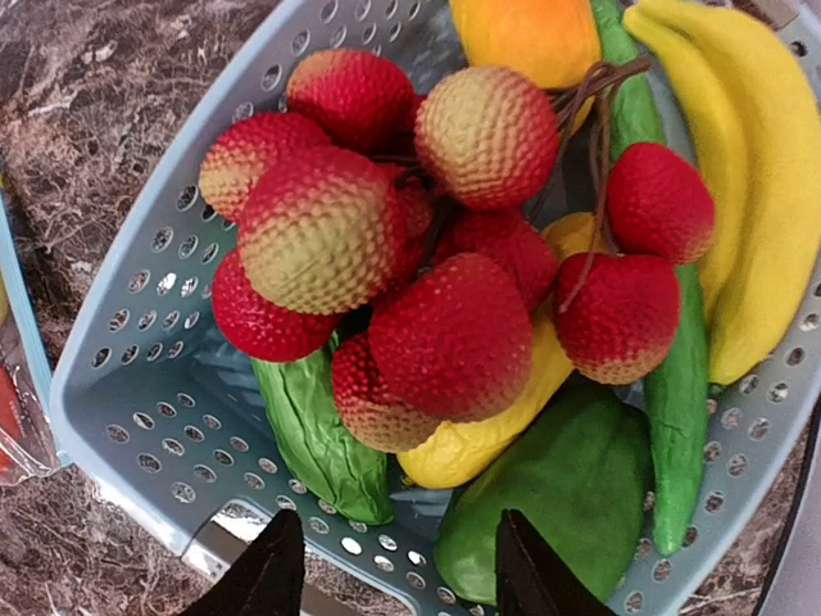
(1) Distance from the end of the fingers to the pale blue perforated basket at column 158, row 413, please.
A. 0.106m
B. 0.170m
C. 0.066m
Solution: A.
